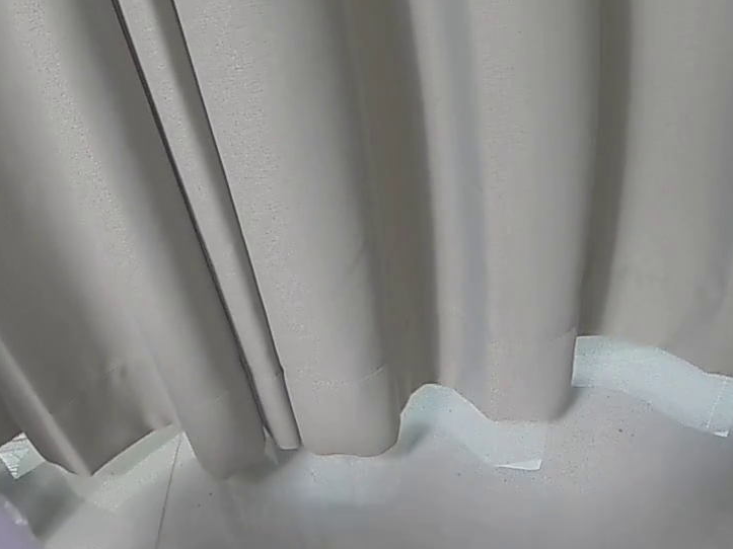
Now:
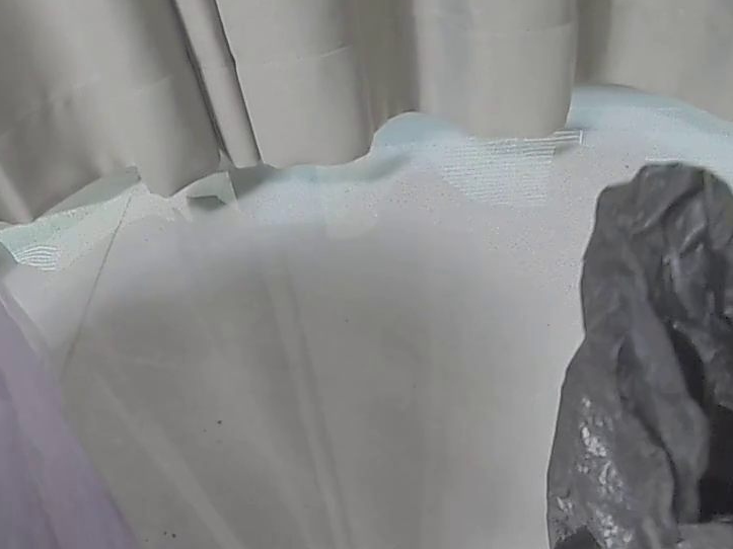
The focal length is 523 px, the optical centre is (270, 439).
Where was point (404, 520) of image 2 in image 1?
out of view
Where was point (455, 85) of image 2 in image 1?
[473, 376]
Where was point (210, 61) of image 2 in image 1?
[261, 371]
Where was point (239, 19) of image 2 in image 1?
[290, 344]
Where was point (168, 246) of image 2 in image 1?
[221, 516]
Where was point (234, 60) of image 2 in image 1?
[283, 370]
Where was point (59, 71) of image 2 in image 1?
[117, 346]
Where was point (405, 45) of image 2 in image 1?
[428, 338]
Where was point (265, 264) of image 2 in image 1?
out of view
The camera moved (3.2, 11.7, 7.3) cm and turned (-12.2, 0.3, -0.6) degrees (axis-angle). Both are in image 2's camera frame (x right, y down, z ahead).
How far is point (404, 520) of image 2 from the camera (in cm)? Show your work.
Same point in image 1: out of view, so can't triangulate
Depth by eye ≈ 21.8 cm
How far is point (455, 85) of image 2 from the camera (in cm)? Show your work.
Same point in image 1: (473, 376)
Lens distortion: too large to triangulate
Depth by eye ≈ 31.7 cm
